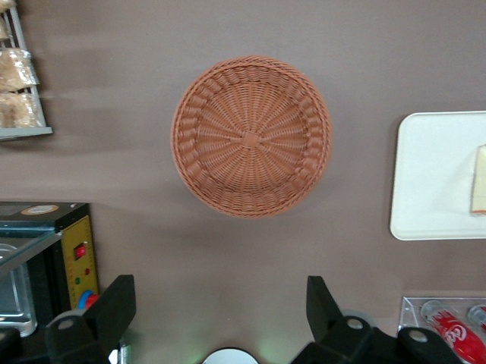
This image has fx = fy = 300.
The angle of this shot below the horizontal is 77°.
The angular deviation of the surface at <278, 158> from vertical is 89°.
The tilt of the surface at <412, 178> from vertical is 90°.
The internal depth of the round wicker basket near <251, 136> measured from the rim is 4.7 centimeters.
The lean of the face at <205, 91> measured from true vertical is 34°.
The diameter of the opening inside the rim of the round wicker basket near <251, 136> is 27.3 centimeters.
